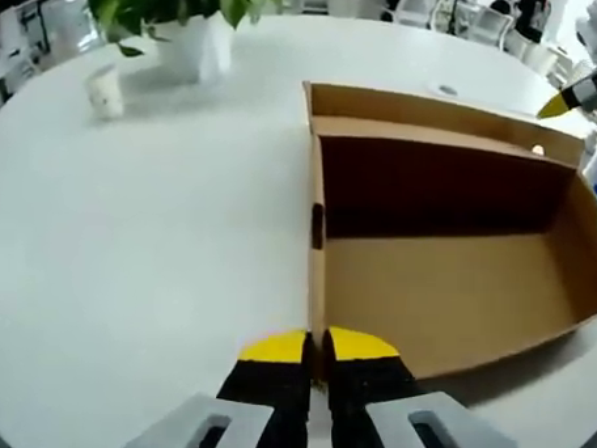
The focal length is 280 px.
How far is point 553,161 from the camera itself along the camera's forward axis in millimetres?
181

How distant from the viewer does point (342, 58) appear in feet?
1.628

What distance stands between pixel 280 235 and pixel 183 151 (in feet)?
0.573

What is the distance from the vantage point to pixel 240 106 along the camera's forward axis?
14.65 inches

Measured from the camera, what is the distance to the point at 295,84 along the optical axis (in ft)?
1.360

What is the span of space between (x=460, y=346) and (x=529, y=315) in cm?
8.6

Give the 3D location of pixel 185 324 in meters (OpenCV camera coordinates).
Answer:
(-0.090, 0.079, 0.196)

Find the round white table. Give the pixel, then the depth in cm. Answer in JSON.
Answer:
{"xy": [127, 236], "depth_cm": 24.2}

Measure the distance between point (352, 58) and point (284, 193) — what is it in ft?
1.344

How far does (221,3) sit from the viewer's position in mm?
262

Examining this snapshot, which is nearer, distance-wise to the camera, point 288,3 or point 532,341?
point 532,341

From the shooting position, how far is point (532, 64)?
2180 mm

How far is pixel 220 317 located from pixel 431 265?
175 millimetres

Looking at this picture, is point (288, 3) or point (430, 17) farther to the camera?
point (288, 3)

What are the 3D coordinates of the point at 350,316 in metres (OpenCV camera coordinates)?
(0.036, 0.067, 0.191)

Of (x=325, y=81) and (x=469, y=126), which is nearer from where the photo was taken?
(x=469, y=126)

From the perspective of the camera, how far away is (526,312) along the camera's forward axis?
17.8 centimetres

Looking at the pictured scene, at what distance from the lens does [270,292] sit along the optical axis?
21.4cm
